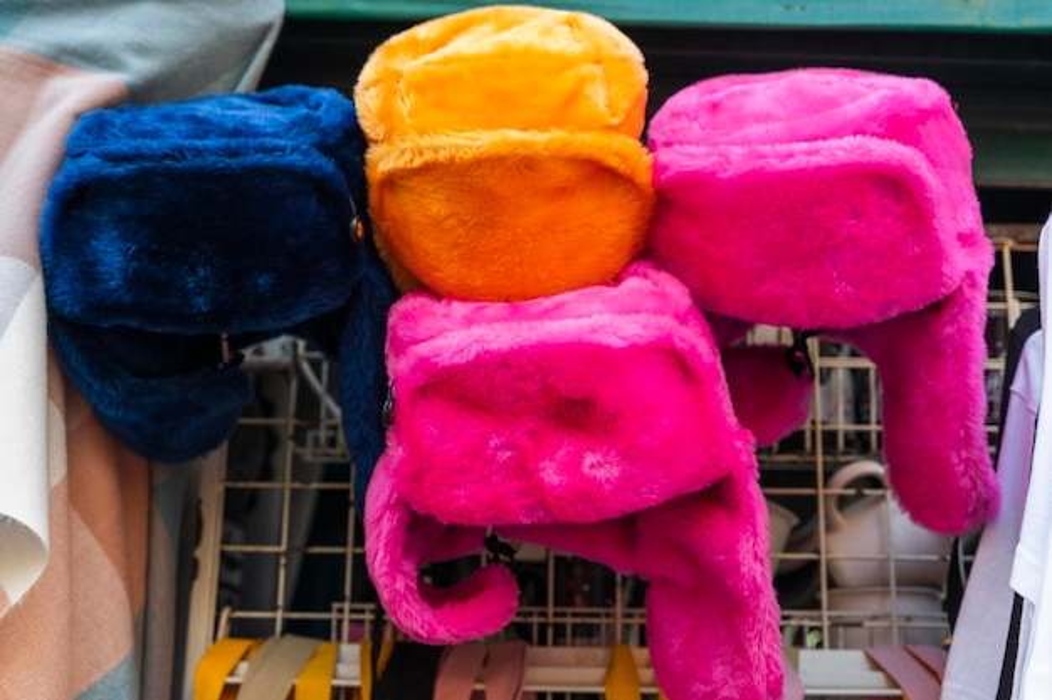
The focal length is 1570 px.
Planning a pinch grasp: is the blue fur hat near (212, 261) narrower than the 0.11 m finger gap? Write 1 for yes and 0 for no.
0
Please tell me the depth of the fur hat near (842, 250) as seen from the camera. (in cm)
~103.4 cm
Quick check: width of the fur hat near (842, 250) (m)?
~0.203 m
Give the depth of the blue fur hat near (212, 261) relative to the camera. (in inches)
~41.7 in
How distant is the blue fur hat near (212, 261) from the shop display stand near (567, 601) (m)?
~0.454 m
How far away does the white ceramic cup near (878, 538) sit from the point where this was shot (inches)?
~51.6 in
